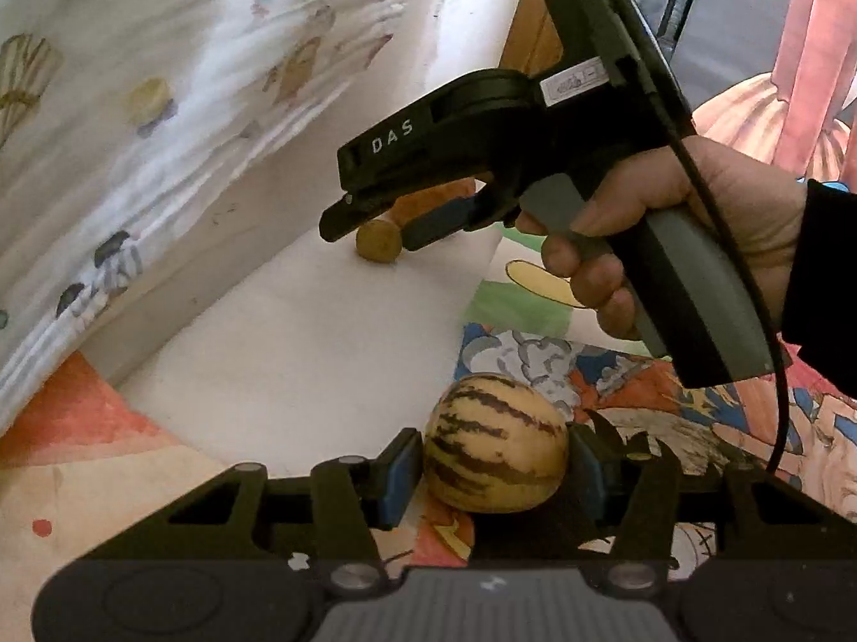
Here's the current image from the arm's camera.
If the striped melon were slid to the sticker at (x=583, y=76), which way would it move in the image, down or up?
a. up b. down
a

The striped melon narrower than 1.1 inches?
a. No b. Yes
a

